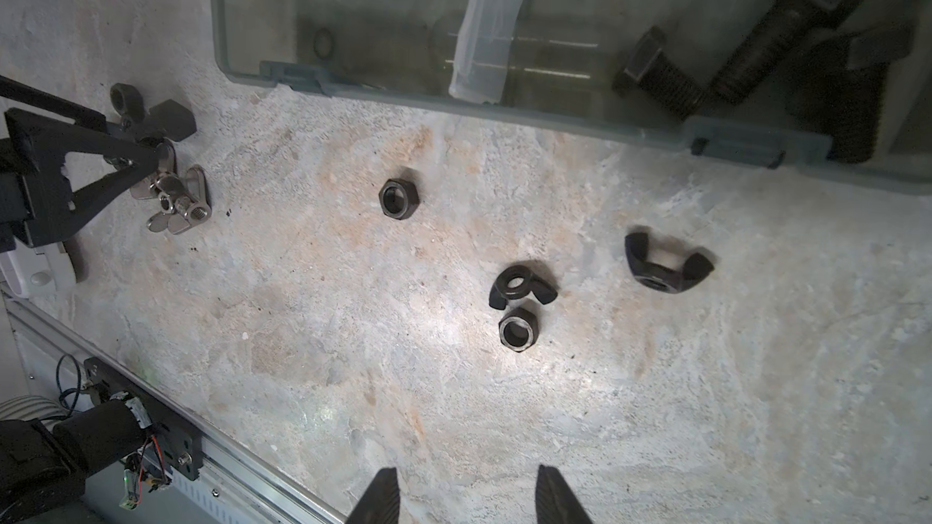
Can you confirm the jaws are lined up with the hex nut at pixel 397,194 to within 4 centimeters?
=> no
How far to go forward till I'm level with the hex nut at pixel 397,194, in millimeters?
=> About 156 millimeters.
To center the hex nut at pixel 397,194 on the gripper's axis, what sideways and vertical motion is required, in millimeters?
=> Left: 41 millimeters, then up: 37 millimeters.
